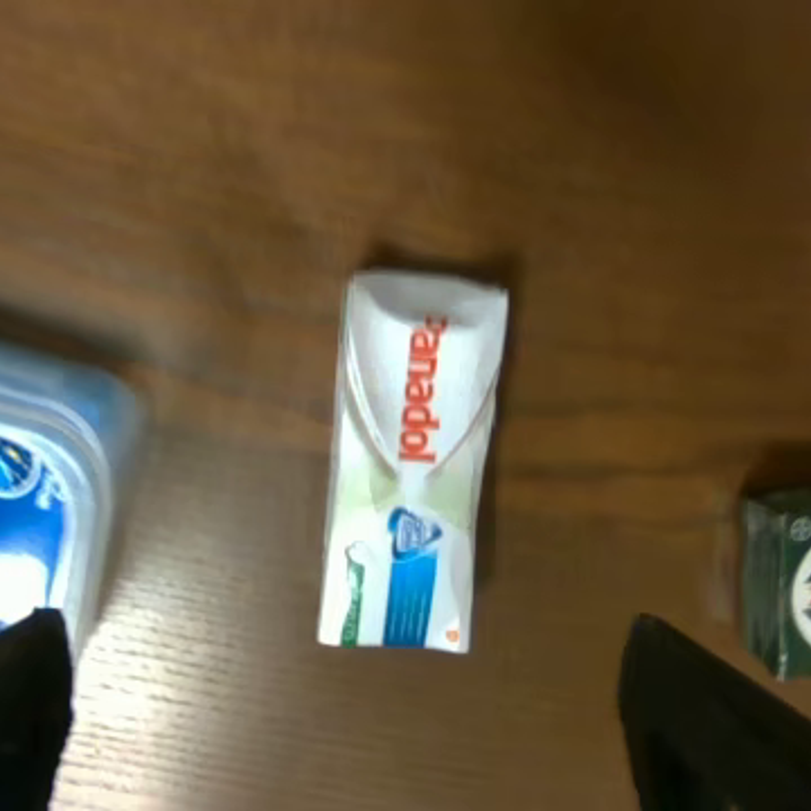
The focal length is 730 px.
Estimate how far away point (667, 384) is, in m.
0.261
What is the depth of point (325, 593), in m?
0.241
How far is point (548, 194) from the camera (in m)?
0.245
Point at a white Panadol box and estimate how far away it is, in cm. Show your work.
Position in the image: (424, 323)
Edge pixels: (393, 644), (428, 276)
Span in pixels = sqrt((428 - 393)^2 + (644 - 276)^2) = 370 px
Real span: about 12.1 cm
Depth = focal length * real span / span in pixels = 730 * 12.1 / 370 = 23.9 cm
